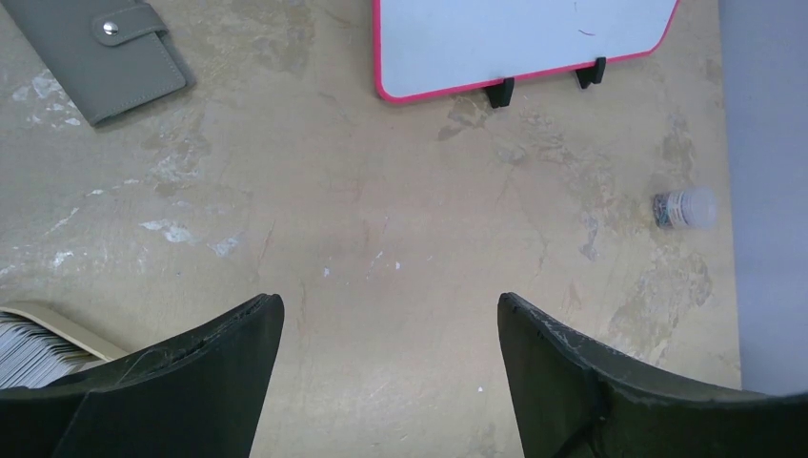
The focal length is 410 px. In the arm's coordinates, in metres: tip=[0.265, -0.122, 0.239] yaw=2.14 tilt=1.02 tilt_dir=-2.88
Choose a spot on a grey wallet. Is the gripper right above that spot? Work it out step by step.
Grey wallet: pixel (99, 40)
Going straight down, the gripper lands at: (282, 288)
Offset right in the picture ≈ -0.138 m
Offset up in the picture ≈ 0.175 m
Picture right, in the arm's axes = (cos(yaw), sin(yaw)) = (cos(2.14), sin(2.14)) = (-0.539, 0.842)
Picture up, in the arm's axes = (-sin(yaw), cos(yaw)) = (-0.842, -0.539)
Move = offset right × picture right + offset up × picture up = -0.138 × (-0.539, 0.842) + 0.175 × (-0.842, -0.539) = (-0.073, -0.211) m
Target = tip + move = (0.265, -0.122) + (-0.073, -0.211) = (0.192, -0.333) m
Distance to move = √((-0.073)² + (-0.211)²) = 0.223 m
Lined up (within 0.02 m)? 0.223 ≥ 0.02, so no
